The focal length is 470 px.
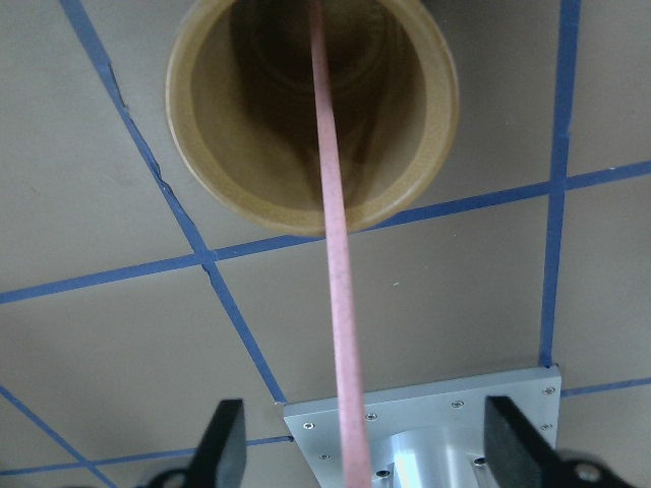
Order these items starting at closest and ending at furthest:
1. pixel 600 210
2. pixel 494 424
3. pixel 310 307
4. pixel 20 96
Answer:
pixel 494 424, pixel 20 96, pixel 600 210, pixel 310 307

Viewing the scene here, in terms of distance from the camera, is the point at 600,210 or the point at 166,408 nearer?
the point at 600,210

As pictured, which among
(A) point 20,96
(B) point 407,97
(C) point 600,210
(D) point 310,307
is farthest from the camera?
(D) point 310,307

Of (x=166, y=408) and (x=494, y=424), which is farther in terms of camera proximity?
(x=166, y=408)

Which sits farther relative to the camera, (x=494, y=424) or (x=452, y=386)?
(x=452, y=386)

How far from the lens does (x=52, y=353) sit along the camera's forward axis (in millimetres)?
396

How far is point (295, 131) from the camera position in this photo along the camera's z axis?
20.3 centimetres

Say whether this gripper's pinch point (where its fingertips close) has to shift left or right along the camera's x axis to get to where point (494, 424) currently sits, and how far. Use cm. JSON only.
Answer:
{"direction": "right", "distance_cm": 3.8}

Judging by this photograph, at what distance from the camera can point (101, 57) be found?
246mm

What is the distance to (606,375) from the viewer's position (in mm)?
421

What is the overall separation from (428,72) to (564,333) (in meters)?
0.324

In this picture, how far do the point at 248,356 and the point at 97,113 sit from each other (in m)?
0.225

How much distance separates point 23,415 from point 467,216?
452 millimetres

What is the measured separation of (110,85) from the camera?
25.5 cm

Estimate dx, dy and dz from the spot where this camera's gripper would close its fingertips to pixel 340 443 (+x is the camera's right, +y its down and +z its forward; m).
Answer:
(0.001, 0.141, 0.310)

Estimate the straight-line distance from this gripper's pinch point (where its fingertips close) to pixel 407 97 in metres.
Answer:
0.113

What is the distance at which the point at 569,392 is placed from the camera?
0.438 meters

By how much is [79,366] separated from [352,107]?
0.338m

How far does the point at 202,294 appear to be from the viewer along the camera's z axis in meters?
0.354

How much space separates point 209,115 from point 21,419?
459 millimetres

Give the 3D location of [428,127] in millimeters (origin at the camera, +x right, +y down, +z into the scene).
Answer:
(30, -35, 141)

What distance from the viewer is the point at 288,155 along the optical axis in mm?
186

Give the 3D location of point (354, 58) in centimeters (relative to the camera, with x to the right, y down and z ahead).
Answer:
(1.3, -9.1, 23.3)

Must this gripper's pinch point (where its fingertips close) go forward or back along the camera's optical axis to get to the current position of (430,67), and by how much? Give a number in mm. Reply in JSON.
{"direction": "back", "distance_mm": 30}

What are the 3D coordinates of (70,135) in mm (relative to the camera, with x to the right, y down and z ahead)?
(-149, -63, 273)

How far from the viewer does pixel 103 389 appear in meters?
0.429

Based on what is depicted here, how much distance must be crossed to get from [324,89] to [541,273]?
24.5cm
